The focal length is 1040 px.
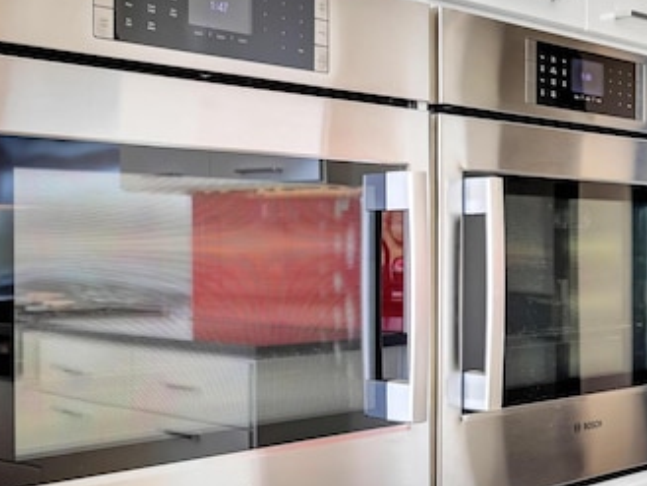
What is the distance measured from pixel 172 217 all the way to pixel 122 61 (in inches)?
6.7

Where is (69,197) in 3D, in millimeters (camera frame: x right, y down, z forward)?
(-252, -45, 1036)

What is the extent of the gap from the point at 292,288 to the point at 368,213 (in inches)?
6.2

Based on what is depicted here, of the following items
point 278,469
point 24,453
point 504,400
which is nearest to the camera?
point 24,453

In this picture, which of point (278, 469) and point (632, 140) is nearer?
point (278, 469)

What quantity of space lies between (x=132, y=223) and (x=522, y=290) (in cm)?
68

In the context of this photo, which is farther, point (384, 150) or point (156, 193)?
point (384, 150)

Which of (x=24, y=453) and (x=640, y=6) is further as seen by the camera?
(x=640, y=6)

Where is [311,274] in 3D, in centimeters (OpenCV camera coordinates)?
(-1, 4, 128)

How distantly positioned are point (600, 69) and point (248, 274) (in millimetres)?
797

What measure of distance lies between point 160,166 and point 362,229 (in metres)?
0.32

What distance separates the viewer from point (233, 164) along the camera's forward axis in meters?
1.19

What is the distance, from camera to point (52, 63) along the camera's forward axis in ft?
3.38

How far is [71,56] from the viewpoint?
3.45 feet

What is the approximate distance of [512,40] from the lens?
1.54 meters

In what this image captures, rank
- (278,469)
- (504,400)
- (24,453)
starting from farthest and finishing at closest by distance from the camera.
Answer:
(504,400) > (278,469) > (24,453)

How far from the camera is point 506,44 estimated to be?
1534mm

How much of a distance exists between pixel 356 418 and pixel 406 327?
5.2 inches

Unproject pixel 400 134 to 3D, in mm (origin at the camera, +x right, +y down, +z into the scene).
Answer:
(101, -142, 1377)

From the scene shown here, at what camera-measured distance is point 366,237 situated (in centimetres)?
134

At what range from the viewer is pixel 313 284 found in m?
1.29

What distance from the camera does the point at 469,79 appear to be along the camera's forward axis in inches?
58.2

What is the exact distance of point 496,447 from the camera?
151 cm
